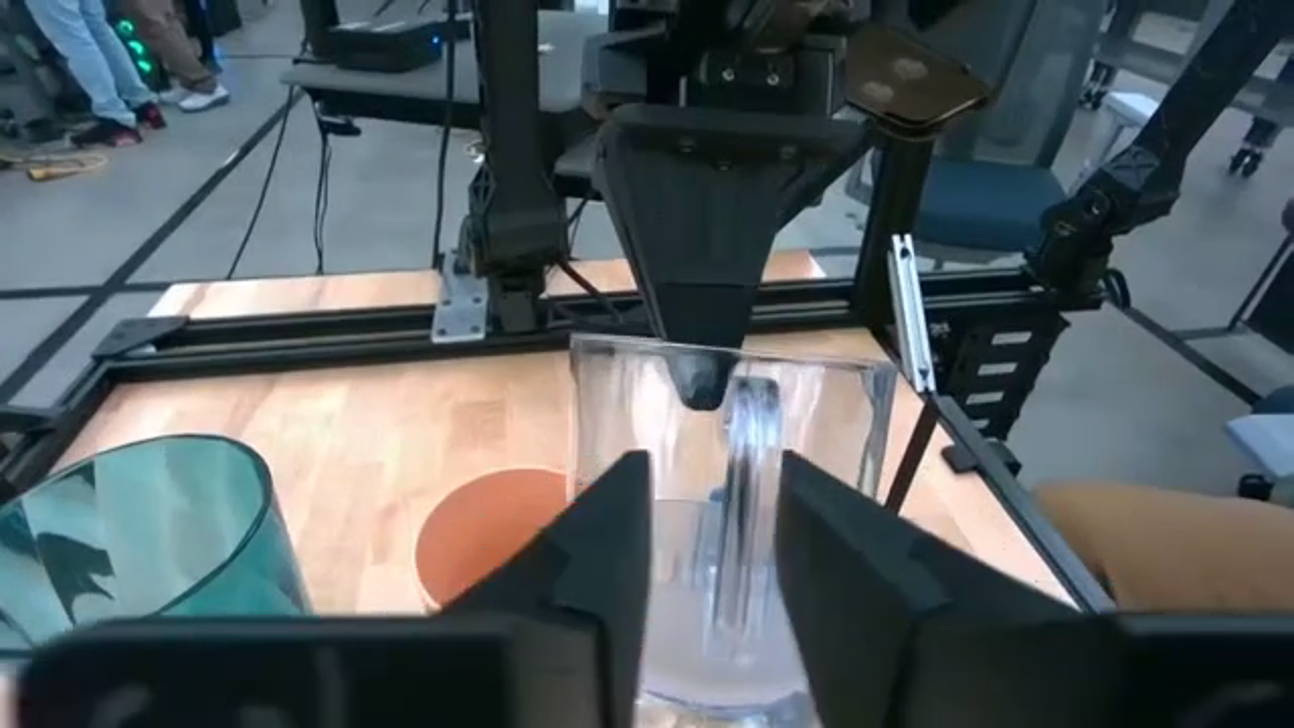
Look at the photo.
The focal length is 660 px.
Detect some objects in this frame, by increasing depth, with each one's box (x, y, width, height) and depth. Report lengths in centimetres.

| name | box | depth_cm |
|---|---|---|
| teal glass cup | [0, 435, 309, 220] | 26.2 |
| orange bowl | [414, 469, 152, 142] | 28.3 |
| brown cushion | [1035, 481, 259, 130] | 54.9 |

